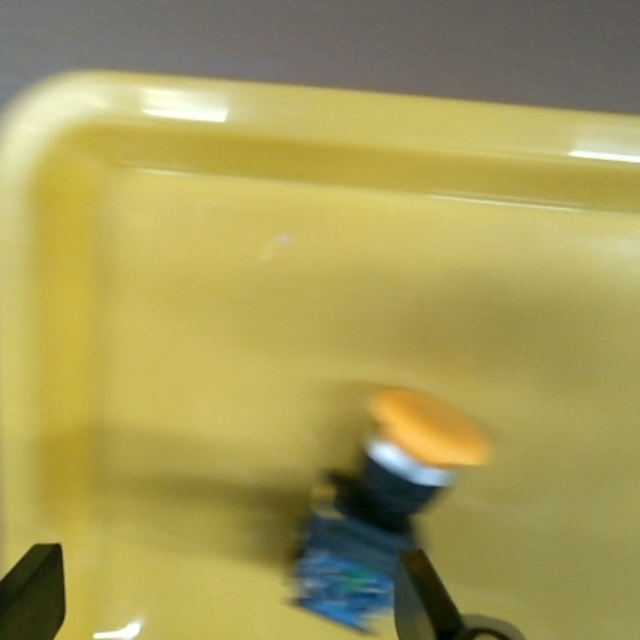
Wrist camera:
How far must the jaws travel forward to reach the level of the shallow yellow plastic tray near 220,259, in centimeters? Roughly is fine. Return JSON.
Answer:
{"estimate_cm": 4}
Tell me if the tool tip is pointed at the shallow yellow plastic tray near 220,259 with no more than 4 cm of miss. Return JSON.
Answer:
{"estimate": false}
